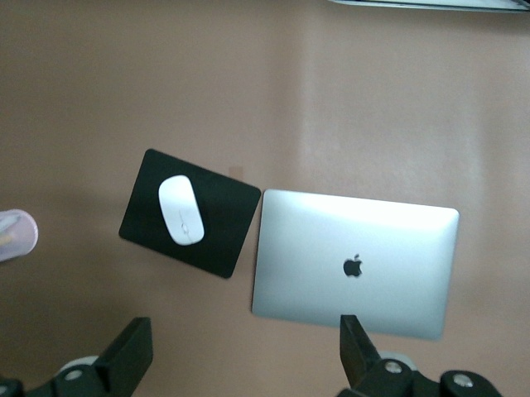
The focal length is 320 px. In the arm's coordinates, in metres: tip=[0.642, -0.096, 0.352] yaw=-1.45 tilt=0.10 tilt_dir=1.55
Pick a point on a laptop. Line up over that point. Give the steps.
Laptop: pixel (373, 260)
Going straight down, the gripper lands at: (283, 224)
Offset right in the picture ≈ 0.141 m
Offset up in the picture ≈ -0.058 m
Picture right, in the arm's axes = (cos(yaw), sin(yaw)) = (cos(-1.45), sin(-1.45)) = (0.121, -0.993)
Picture up, in the arm's axes = (-sin(yaw), cos(yaw)) = (0.993, 0.121)
Move = offset right × picture right + offset up × picture up = 0.141 × (0.121, -0.993) + (-0.058) × (0.993, 0.121) = (-0.041, -0.147) m
Target = tip + move = (0.642, -0.096) + (-0.041, -0.147) = (0.601, -0.243) m
Length of the move = √((-0.041)² + (-0.147)²) = 0.153 m
Lined up before moving (within 0.02 m)? 0.153 ≥ 0.02, so no
